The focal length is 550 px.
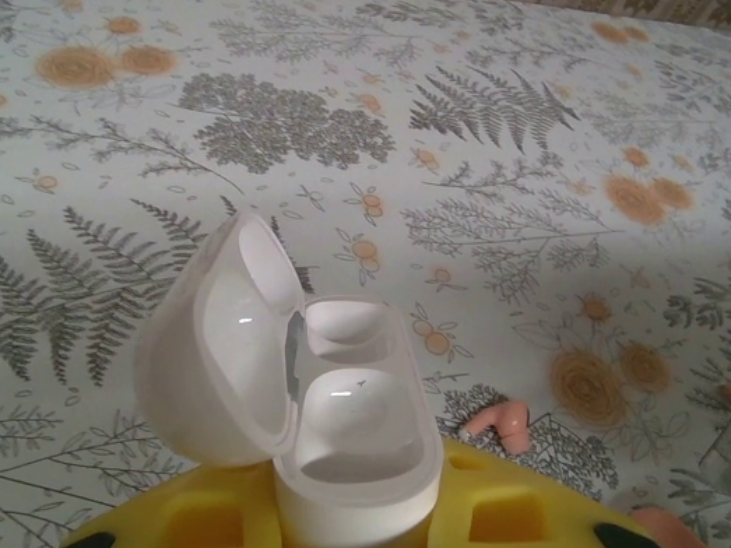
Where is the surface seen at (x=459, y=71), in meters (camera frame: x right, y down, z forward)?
(0.072, -0.157, 0.423)

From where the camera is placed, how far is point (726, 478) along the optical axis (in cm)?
15.9

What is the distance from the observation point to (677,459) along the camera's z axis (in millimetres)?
259

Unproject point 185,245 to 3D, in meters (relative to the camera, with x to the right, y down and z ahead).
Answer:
(-0.085, -0.014, 0.252)

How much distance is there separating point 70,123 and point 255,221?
9.32 inches

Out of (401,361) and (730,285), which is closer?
(401,361)

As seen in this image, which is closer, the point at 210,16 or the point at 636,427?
the point at 636,427

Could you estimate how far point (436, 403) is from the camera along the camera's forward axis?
0.788ft

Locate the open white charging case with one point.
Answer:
(310, 393)

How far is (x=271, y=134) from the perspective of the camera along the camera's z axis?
12.48 inches

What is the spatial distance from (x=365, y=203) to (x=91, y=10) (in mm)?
225

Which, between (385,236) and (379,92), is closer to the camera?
(385,236)

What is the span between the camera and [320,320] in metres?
0.104

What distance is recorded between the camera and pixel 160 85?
31.6 cm

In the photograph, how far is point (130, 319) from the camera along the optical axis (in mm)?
222

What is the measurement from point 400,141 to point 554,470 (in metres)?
0.210

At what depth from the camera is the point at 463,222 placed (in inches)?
12.49

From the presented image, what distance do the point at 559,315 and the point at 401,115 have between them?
0.549 feet
